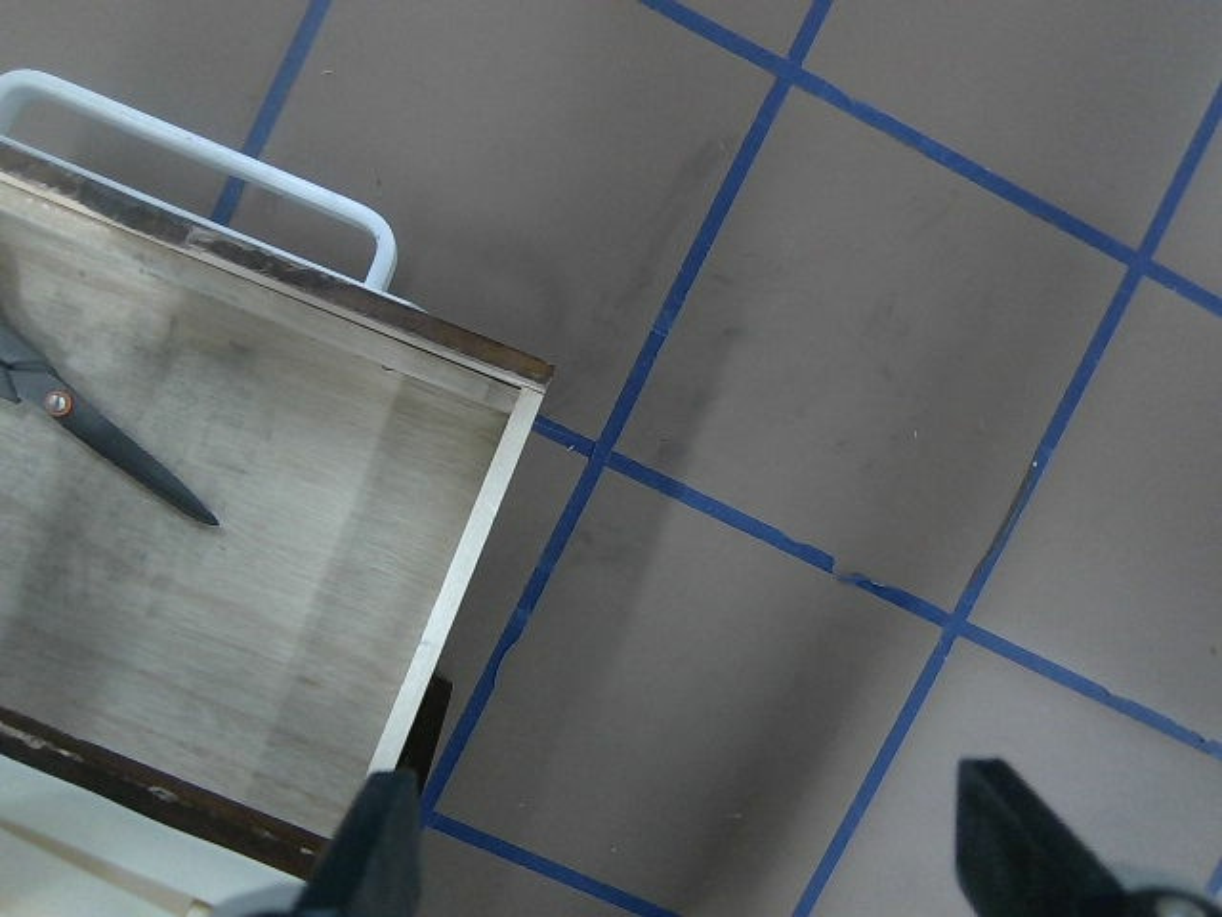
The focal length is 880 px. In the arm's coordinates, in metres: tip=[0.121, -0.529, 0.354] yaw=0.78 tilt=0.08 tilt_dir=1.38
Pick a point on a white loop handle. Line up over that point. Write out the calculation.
White loop handle: pixel (23, 86)
Where the gripper would land: (598, 529)
Gap right in the image: about -0.227 m
Gap up in the image: about 0.199 m
Image right, in the arm's axes = (cos(yaw), sin(yaw)) = (cos(0.78), sin(0.78)) = (0.711, 0.703)
Image up, in the arm's axes = (-sin(yaw), cos(yaw)) = (-0.703, 0.711)
Move = gap right * image right + gap up * image up = -0.227 * (0.711, 0.703) + 0.199 * (-0.703, 0.711) = (-0.301, -0.018) m
Goal = tip + move = (0.121, -0.529) + (-0.301, -0.018) = (-0.180, -0.547) m
Distance to move = sqrt((-0.301)^2 + (-0.018)^2) = 0.302 m
Lined up already (within 0.02 m)? 0.302 >= 0.02, so no
